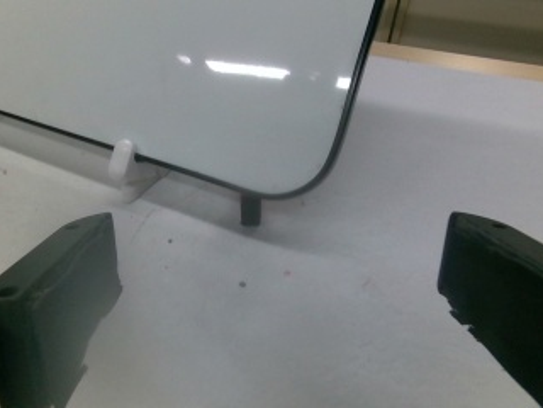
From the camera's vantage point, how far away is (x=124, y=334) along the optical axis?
0.150 meters

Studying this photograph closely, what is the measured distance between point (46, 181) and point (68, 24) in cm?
9.6

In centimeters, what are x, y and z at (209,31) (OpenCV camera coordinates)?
(-3.2, -8.7, 18.5)

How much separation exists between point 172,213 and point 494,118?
24.7 centimetres

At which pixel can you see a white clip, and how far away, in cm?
(121, 158), 19.2 cm

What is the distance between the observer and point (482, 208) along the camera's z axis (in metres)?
0.213

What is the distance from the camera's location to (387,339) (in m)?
0.153

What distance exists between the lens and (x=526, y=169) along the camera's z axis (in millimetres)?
241

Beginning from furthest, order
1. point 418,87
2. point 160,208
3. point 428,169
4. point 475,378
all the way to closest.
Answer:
point 418,87 → point 428,169 → point 160,208 → point 475,378

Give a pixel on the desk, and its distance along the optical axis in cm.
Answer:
(268, 323), 15.6 cm

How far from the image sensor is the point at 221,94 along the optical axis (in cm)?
18.3

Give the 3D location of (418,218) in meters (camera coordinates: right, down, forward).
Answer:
(0.079, 0.008, 0.205)

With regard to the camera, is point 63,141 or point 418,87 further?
point 418,87

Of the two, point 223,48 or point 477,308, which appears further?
point 223,48

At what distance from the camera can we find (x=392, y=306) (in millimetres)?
164

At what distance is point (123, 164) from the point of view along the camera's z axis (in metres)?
0.191

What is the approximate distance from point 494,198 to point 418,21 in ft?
4.461

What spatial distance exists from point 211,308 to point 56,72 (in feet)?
0.566

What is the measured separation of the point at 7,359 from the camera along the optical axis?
58 mm
